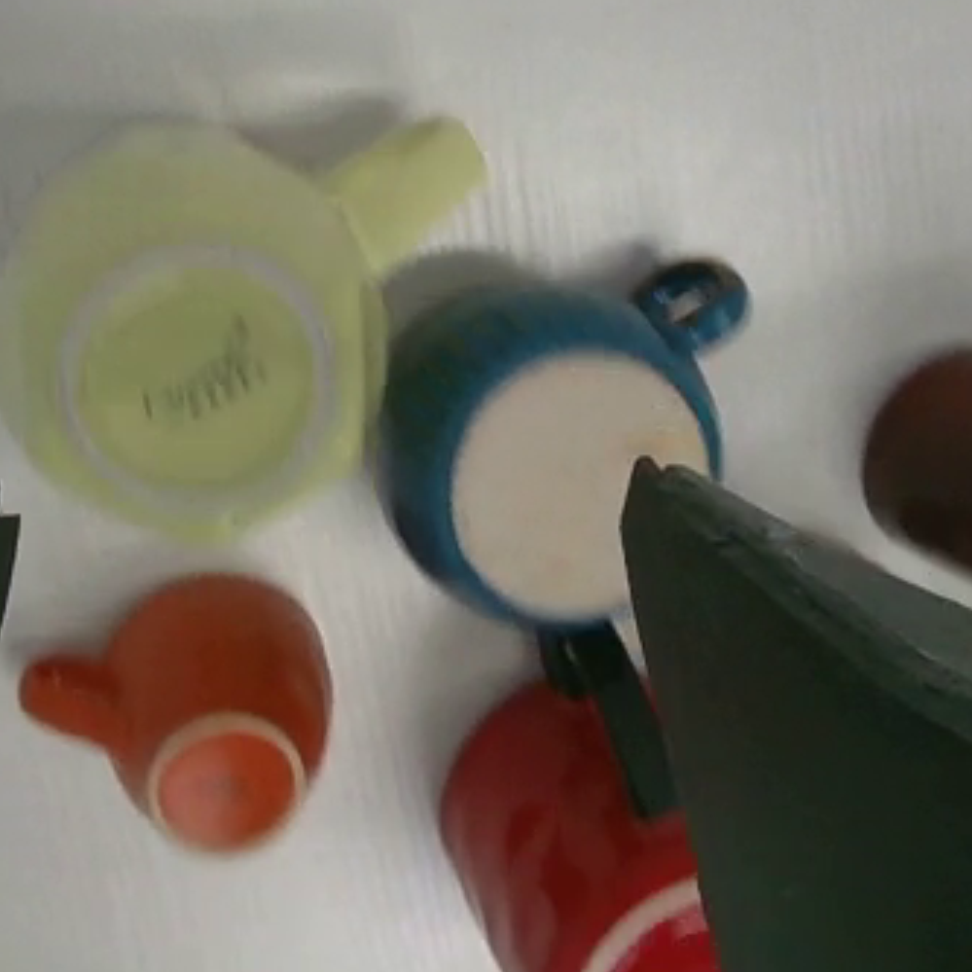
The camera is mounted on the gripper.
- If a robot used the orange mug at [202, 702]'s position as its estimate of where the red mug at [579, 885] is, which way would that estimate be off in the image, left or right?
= left
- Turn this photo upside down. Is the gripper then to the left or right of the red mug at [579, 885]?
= right
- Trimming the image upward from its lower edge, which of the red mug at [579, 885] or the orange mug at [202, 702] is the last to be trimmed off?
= the orange mug
